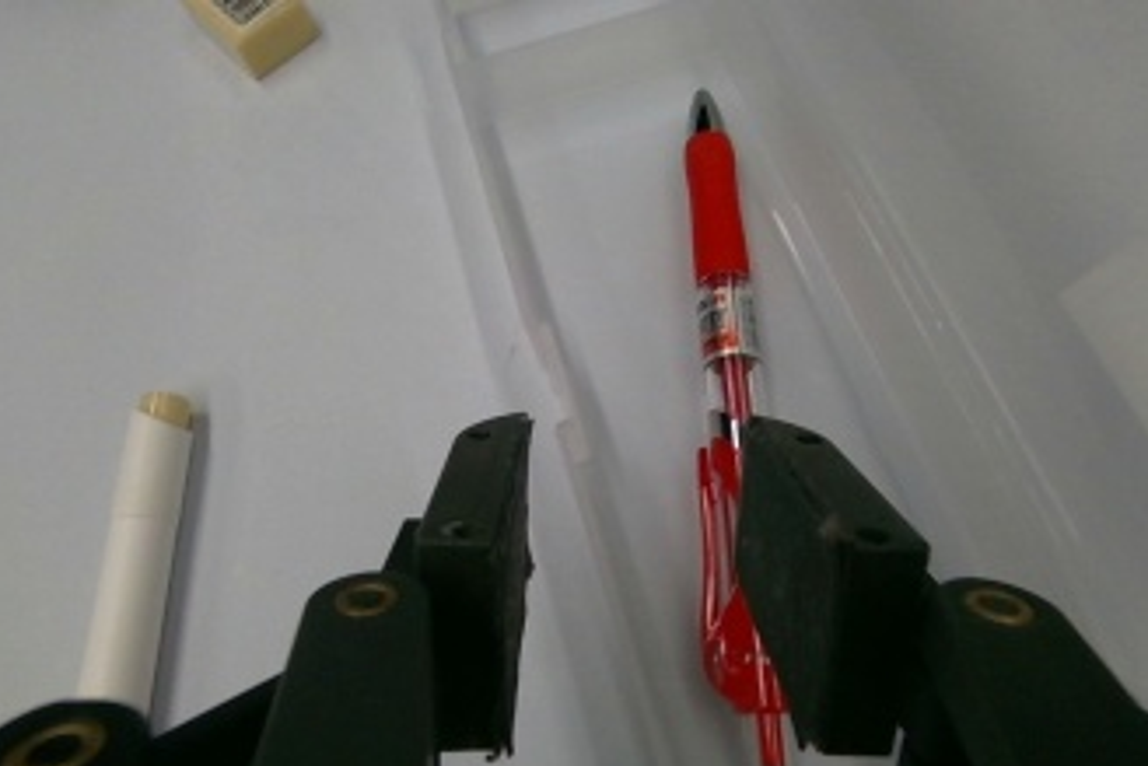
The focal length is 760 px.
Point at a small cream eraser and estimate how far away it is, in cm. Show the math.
Pixel: (267, 43)
Opposite edges: (211, 38), (316, 38)
Size in the image = 316 - 211 = 105 px
Actual size ≈ 2.7 cm
Depth = focal length * actual size / size in the image = 760 * 2.7 / 105 = 19.5 cm
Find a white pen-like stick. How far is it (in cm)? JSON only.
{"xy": [120, 666], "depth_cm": 14.2}
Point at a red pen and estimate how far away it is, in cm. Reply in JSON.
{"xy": [736, 666], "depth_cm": 13.0}
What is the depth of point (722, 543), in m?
0.140
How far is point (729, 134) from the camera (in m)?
0.184
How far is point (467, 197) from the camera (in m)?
0.185
